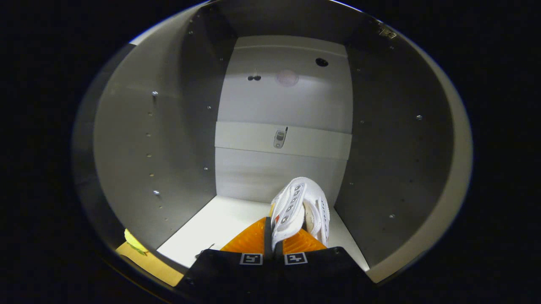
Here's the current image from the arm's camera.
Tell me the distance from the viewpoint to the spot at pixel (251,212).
The depth is 12.0 in.

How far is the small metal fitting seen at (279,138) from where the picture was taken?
Close to 12.5 in.

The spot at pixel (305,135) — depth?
Approximately 12.2 in.

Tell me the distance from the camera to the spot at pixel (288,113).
About 12.1 in from the camera.

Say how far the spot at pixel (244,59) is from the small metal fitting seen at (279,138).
11.0 in

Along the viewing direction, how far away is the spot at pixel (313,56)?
I'd estimate 10.5 in.

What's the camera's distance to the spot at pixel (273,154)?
It's about 12.8 in away.

